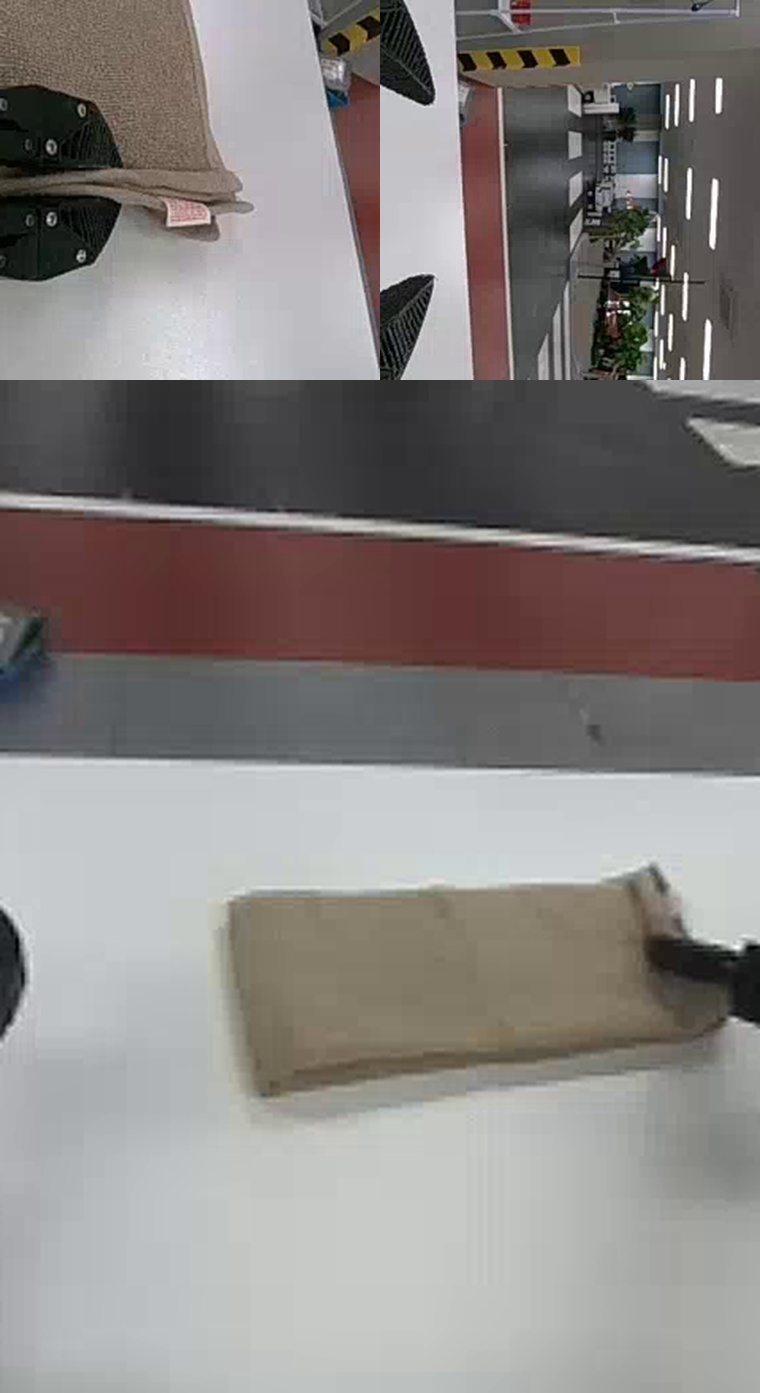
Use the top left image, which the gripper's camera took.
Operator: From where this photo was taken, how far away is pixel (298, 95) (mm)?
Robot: 353 mm.
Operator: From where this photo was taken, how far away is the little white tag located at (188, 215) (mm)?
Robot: 222 mm.
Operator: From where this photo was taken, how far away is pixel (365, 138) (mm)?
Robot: 2326 mm.
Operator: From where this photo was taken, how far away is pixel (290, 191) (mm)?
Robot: 313 mm.
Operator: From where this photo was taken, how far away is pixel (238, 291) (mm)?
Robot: 258 mm.
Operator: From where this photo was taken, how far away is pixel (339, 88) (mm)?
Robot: 1914 mm.
